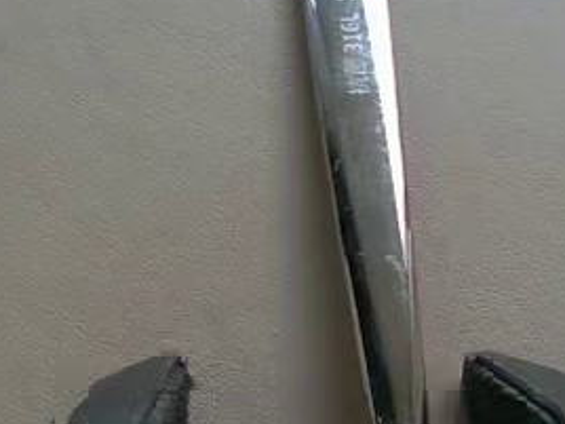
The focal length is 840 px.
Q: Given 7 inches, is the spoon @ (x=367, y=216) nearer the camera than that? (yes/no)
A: Yes.
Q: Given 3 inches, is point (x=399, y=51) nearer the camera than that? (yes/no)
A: No.
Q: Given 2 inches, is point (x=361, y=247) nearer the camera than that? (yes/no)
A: No.
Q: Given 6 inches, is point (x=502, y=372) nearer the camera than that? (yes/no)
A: Yes.
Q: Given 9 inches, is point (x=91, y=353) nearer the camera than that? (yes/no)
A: Yes.
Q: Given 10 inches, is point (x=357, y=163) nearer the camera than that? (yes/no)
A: Yes.
